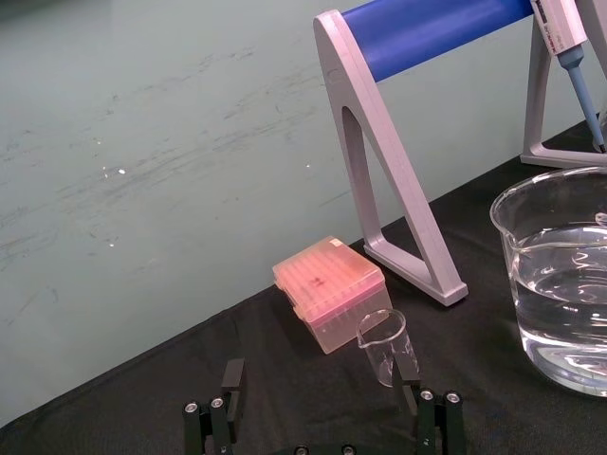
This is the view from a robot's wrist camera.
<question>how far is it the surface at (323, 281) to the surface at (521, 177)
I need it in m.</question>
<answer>Just about 0.273 meters.</answer>
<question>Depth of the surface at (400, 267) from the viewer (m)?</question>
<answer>The camera is 0.357 meters from the surface at (400, 267).</answer>
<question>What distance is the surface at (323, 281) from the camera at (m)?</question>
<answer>I'd estimate 0.323 meters.</answer>
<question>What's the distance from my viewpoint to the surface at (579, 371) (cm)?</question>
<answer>Maybe 20.1 centimeters.</answer>
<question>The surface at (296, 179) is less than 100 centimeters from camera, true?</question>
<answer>yes</answer>
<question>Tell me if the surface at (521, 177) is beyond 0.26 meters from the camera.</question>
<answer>yes</answer>
